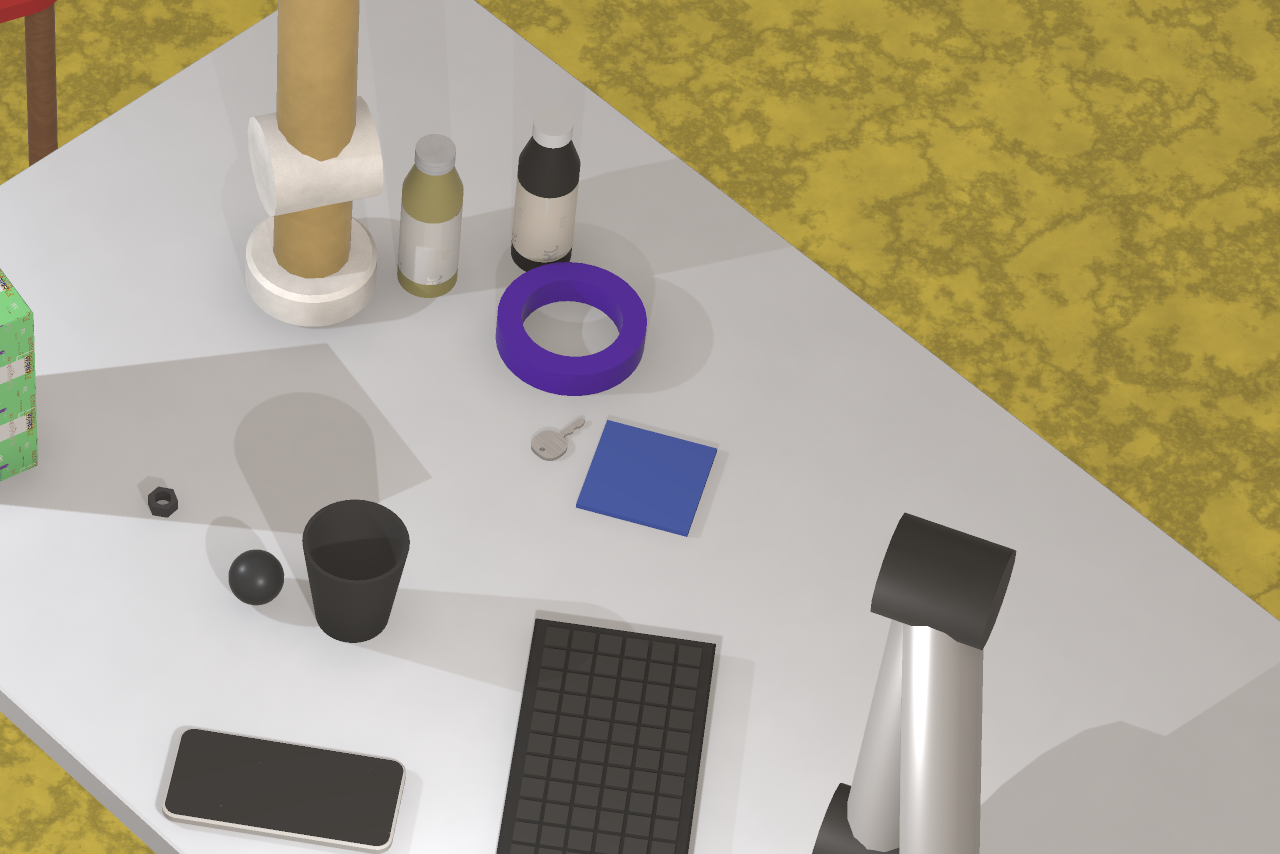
Query: Need depth of the nut at pixel (163, 508) from the camera. [cm] No need to be exact.
Result: 339 centimetres
Query: Need depth of the key at pixel (553, 442) from the camera. [cm] No need to be exact.
Result: 347 centimetres
Query: Need depth of the bottle at pixel (546, 192) from the camera. [cm] No need to be exact.
Result: 351 centimetres
Query: Need depth of the cup at pixel (354, 567) from the camera. [cm] No need to be exact.
Result: 336 centimetres
Query: Need depth of pixel (574, 261) from the camera. [cm] No need to be exact.
Result: 359 centimetres
Query: Need depth of pixel (203, 781) from the camera. [cm] No need to be exact.
Result: 324 centimetres
Query: In three-dimensional space, how far apart are pixel (203, 781) and the cup at pixel (354, 567) (cm)? No need to be exact.
Result: 21 centimetres
